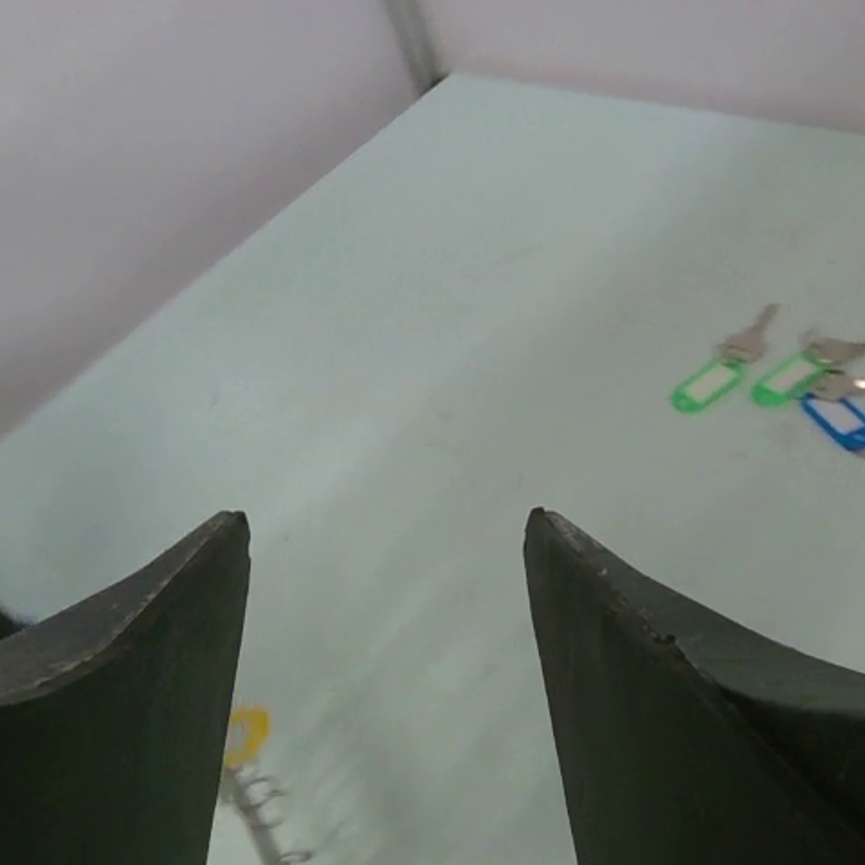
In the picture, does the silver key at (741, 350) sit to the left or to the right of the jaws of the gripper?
right
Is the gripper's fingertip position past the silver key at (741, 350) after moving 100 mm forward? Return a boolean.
False
